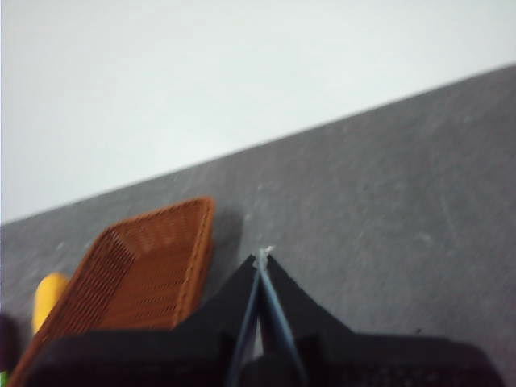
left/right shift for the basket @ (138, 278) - Left: 18.1 centimeters
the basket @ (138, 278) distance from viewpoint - 52.7 centimeters
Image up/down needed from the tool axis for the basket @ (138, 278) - Down
